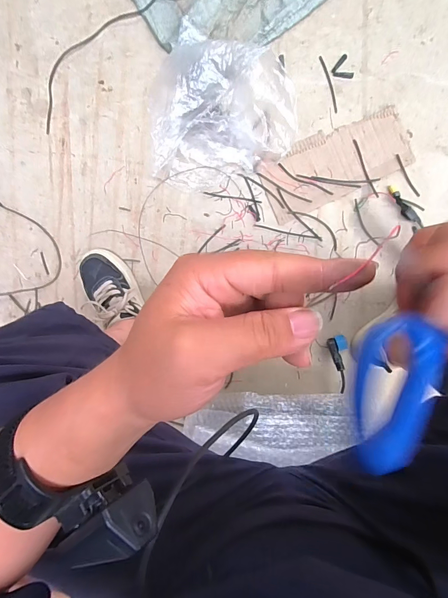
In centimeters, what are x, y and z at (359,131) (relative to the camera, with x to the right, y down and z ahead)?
(27.4, -33.9, 68.5)

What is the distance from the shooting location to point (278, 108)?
60.2 centimetres

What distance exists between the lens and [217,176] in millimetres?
708

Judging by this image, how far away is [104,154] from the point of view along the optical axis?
723mm

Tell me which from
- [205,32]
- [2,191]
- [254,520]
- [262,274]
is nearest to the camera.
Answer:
[262,274]

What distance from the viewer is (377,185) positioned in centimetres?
69.0

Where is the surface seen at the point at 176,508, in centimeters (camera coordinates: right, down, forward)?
(-4.8, 21.0, 34.0)

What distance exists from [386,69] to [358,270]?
0.745 meters

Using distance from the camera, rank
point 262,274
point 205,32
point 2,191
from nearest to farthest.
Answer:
point 262,274
point 205,32
point 2,191

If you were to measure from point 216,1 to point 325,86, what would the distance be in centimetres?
26.6

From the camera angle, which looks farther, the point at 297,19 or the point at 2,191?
the point at 2,191

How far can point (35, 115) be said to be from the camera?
0.721 m

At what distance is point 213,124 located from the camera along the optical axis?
639mm

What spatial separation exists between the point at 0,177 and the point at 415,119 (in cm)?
88.2

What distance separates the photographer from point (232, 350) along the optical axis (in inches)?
5.53

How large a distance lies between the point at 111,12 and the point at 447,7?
667 millimetres

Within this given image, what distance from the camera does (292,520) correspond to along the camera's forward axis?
35.0 cm

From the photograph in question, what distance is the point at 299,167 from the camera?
69.9cm

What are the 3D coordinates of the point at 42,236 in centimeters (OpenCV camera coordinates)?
(-40.3, -13.9, 74.8)

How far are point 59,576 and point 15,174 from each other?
0.745 meters

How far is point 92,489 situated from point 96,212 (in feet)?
2.134

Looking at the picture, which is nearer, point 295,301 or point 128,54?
point 295,301
